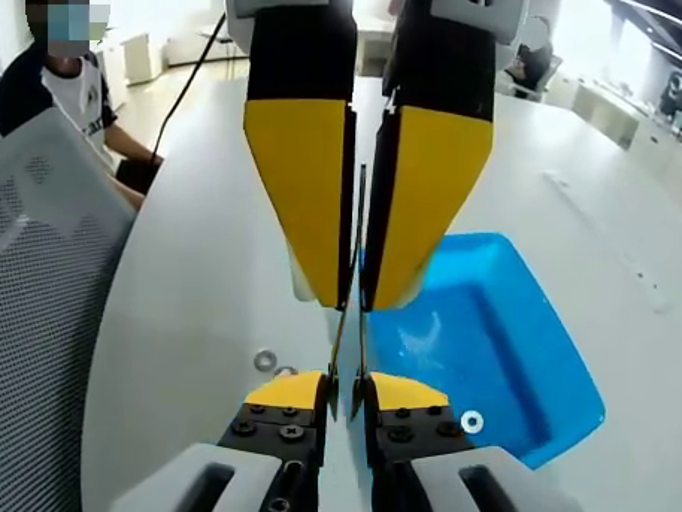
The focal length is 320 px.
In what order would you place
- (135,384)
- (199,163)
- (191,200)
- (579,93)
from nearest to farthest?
(135,384) → (191,200) → (199,163) → (579,93)

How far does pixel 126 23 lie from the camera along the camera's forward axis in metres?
2.42

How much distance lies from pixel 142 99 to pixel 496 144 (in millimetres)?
3359

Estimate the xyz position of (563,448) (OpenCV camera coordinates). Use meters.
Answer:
(0.115, 0.106, 0.113)

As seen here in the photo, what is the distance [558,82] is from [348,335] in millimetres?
3277

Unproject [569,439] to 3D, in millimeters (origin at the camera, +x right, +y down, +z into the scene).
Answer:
(122, 104, 117)

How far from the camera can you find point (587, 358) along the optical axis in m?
0.20

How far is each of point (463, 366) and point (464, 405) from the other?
0.099 ft

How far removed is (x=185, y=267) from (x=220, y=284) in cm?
3.8

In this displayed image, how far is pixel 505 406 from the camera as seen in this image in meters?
0.18

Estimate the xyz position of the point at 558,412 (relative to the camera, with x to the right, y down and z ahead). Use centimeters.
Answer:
(14.5, 11.0, 15.6)

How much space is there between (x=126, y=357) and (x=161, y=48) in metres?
4.37

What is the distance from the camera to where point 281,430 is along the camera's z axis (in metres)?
0.07

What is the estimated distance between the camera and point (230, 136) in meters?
0.42

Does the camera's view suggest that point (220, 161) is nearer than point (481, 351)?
No

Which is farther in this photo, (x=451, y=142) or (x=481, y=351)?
(x=481, y=351)

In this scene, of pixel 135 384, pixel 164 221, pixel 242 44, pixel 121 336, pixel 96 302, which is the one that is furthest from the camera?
pixel 164 221

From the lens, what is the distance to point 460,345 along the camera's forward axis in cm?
21.4

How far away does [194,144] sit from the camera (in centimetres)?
40.0

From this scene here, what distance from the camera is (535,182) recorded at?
0.40 m

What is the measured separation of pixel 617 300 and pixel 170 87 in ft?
12.36

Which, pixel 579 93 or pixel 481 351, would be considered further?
pixel 579 93

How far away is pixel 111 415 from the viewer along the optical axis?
0.15 meters
